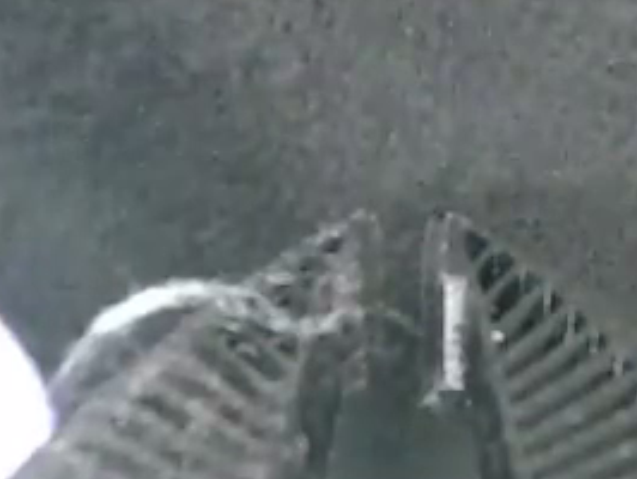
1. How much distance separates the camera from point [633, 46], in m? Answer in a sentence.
Along the camera's viewing axis, point [633, 46] is 0.144 meters out.
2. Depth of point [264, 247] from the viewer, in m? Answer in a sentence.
The camera is separated from point [264, 247] by 0.140 meters.
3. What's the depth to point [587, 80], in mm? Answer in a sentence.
The camera is separated from point [587, 80] by 144 millimeters.
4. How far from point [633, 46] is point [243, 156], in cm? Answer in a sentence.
From point [243, 156] to point [633, 46] it is 5.5 centimeters.
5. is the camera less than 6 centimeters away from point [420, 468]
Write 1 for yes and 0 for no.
0
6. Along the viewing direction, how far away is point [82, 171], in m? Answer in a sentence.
The depth of point [82, 171] is 0.139 meters.
